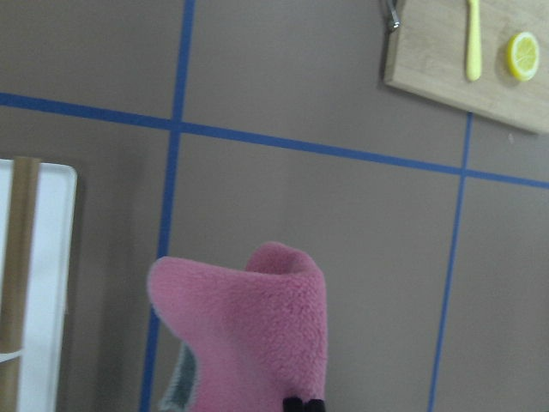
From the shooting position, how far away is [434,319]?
0.551 metres

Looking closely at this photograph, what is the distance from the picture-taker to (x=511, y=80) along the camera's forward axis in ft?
1.837

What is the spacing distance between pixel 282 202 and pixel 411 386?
1.064 ft

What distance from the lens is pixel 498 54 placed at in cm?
54.3

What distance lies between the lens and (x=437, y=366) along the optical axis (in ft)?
1.842

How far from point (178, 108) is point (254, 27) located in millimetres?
116

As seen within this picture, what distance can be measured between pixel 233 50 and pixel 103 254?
23.0cm

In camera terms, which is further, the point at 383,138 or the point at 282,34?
the point at 383,138

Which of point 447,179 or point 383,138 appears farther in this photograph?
point 447,179

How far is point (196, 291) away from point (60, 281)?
22.2 centimetres

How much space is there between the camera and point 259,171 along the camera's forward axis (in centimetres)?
41.7

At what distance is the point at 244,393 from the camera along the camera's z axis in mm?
170

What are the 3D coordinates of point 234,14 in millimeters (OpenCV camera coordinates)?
(-40, -191, 392)

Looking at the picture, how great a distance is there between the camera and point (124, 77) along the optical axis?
352 mm

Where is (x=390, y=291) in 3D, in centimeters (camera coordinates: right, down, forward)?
(14.8, 10.6, 51.1)

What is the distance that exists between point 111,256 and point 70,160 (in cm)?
9.0

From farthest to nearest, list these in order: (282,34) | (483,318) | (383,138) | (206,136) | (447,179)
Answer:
(483,318)
(447,179)
(383,138)
(282,34)
(206,136)

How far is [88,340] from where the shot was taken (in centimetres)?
35.5

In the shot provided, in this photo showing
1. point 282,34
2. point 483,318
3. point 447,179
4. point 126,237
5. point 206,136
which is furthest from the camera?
point 483,318

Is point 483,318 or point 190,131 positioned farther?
point 483,318

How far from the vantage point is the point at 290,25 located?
41.9 centimetres

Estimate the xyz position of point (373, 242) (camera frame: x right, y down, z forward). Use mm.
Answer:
(122, 42, 493)

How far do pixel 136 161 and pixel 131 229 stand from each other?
62 millimetres
